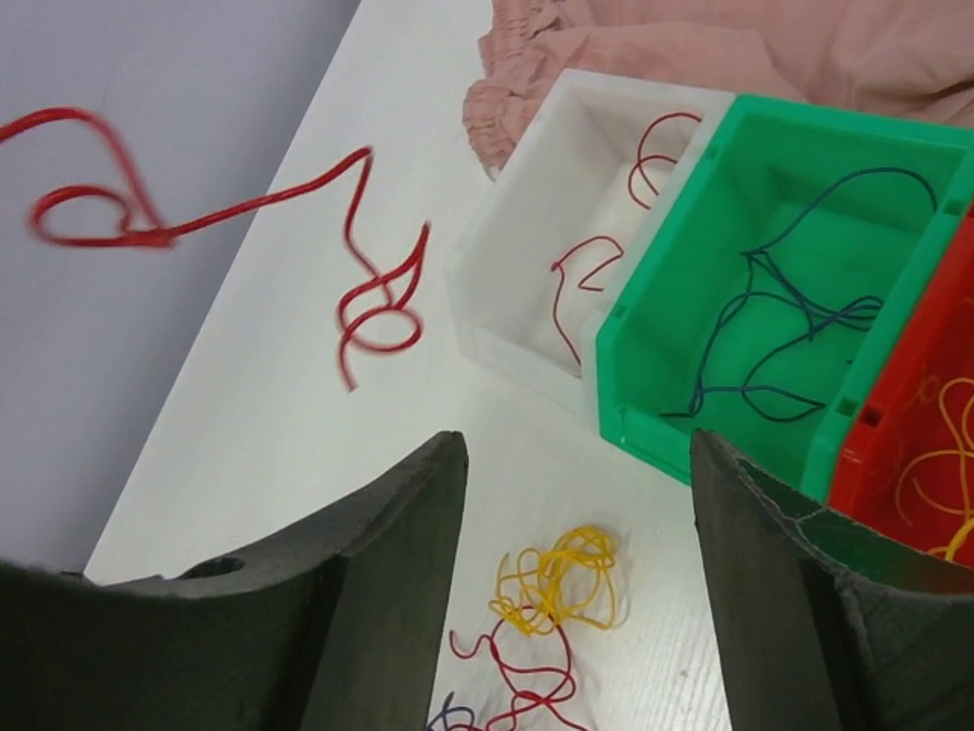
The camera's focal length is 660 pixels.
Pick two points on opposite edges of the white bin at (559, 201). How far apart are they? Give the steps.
Actual size ~ 18.0 cm
Edge pixels: (509, 376), (632, 80)
Size in pixels = sqrt((632 - 509)**2 + (376 - 80)**2) = 321 px
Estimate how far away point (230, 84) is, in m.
0.669
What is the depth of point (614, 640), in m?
0.338
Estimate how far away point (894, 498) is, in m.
0.293
